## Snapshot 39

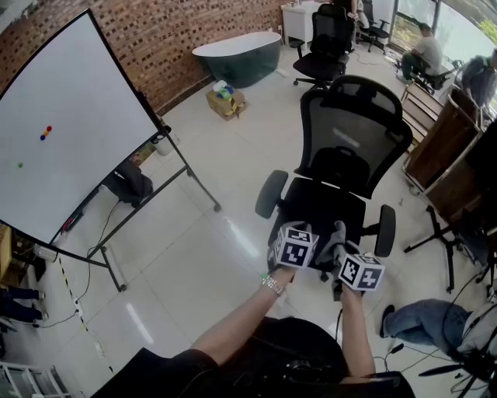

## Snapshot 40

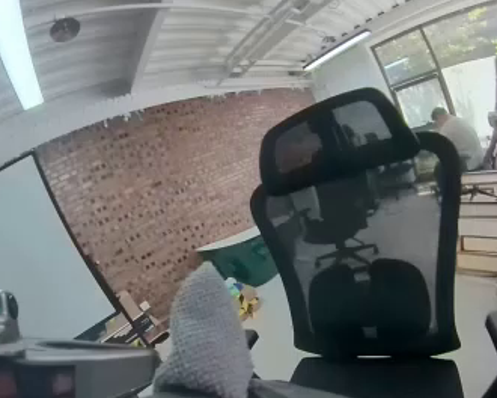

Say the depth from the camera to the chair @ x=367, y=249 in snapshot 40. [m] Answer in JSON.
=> {"value_m": 0.48}
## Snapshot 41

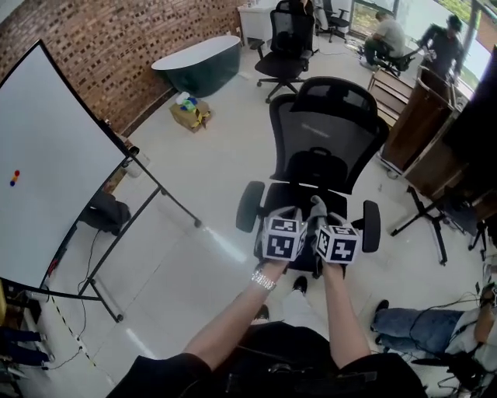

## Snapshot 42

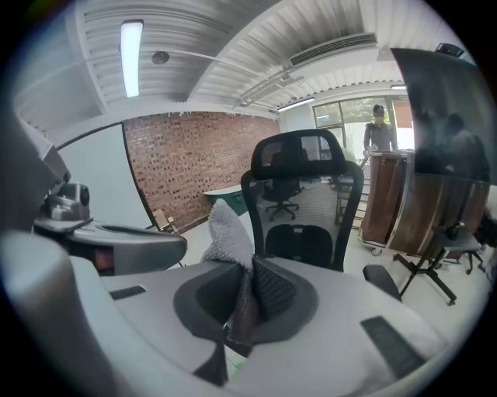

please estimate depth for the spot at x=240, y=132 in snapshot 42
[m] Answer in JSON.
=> {"value_m": 2.79}
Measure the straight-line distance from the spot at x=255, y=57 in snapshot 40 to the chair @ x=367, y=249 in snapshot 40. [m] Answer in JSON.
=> {"value_m": 3.07}
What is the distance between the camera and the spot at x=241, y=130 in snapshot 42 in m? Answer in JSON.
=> {"value_m": 2.81}
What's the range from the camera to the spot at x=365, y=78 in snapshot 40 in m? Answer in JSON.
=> {"value_m": 3.35}
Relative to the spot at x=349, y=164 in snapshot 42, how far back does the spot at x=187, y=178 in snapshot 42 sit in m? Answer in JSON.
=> {"value_m": 1.82}
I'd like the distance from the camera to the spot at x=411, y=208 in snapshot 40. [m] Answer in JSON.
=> {"value_m": 0.42}
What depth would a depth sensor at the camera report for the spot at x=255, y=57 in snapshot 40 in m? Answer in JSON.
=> {"value_m": 2.88}
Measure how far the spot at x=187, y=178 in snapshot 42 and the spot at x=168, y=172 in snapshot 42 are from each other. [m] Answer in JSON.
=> {"value_m": 0.39}
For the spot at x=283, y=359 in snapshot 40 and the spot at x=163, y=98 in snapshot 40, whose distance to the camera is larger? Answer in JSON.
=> {"value": "spot at x=163, y=98 in snapshot 40"}
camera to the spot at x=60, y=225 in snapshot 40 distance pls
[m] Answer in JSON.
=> {"value_m": 0.83}
